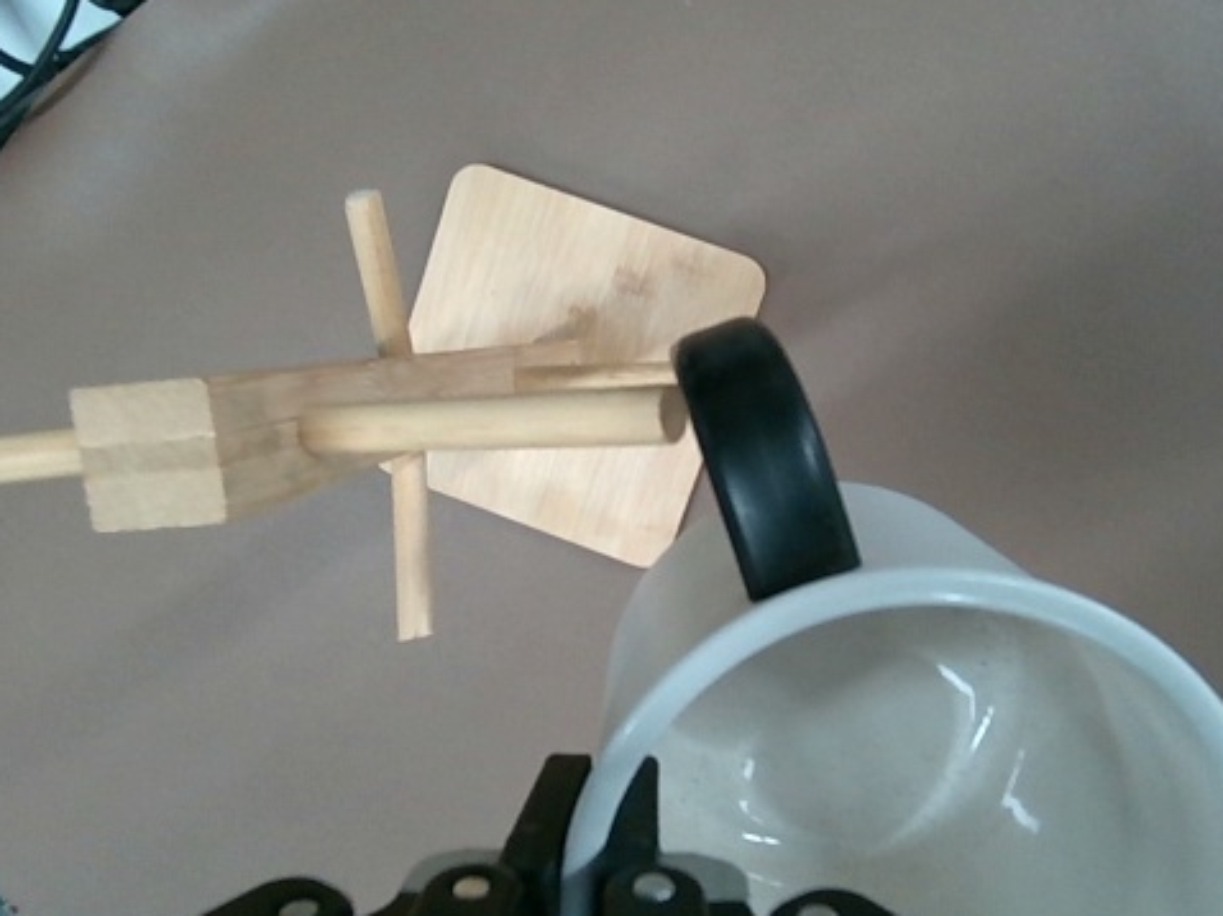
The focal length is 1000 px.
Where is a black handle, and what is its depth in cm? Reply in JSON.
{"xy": [768, 466], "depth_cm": 13.0}
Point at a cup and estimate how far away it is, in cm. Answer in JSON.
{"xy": [883, 715], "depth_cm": 21.1}
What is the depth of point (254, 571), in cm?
53.8
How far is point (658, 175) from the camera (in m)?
0.481
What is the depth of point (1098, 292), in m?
0.465
